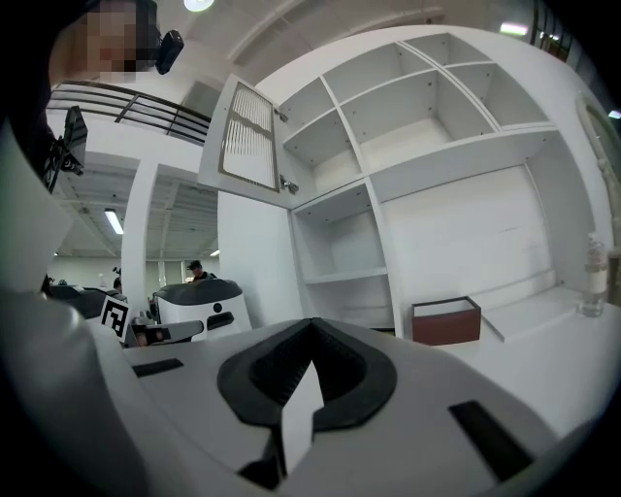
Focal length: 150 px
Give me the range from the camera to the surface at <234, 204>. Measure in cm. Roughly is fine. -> 130 cm.
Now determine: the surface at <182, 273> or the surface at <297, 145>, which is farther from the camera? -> The surface at <182, 273>.
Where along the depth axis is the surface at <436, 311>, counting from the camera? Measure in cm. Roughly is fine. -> 38 cm.
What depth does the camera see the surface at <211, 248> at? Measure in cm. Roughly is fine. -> 497 cm.
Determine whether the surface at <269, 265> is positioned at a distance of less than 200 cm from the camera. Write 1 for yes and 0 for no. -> 1
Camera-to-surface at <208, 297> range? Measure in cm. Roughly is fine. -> 67 cm.
